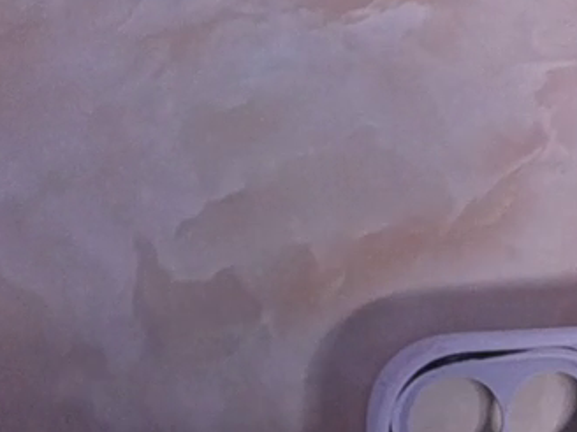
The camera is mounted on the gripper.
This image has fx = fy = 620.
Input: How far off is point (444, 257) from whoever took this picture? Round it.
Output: 0.11m.
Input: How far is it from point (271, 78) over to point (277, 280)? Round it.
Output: 0.04m.
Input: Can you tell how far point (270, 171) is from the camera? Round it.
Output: 0.11m.
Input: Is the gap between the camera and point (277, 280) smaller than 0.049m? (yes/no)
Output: No.
